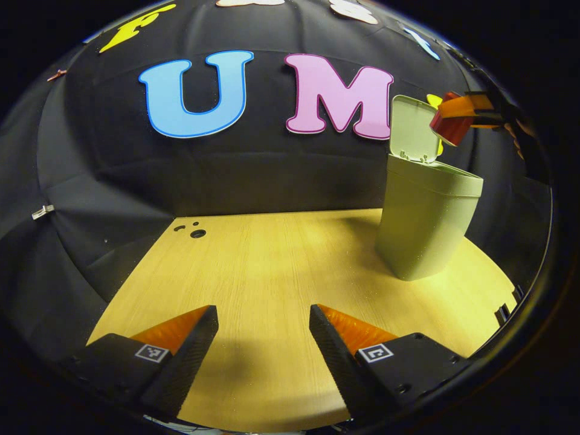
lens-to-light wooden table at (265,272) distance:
43 cm.
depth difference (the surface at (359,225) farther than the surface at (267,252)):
14 cm.
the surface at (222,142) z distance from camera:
49 cm.
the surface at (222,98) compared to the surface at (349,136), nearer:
The surface at (222,98).
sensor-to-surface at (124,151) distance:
41 cm.
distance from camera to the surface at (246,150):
52 cm.
